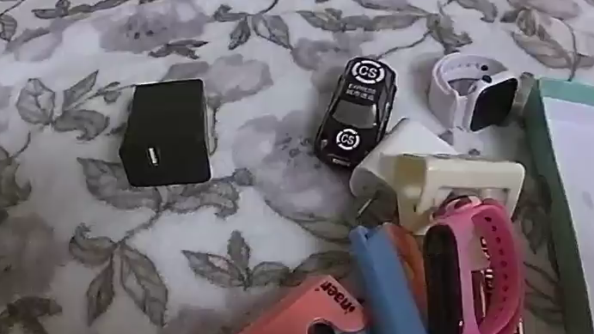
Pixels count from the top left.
As the crow flies, the black charger cube located at column 164, row 147 to the black toy car located at column 364, row 92 is 106 mm.
The real width of the black charger cube located at column 164, row 147 is roughly 41 mm.
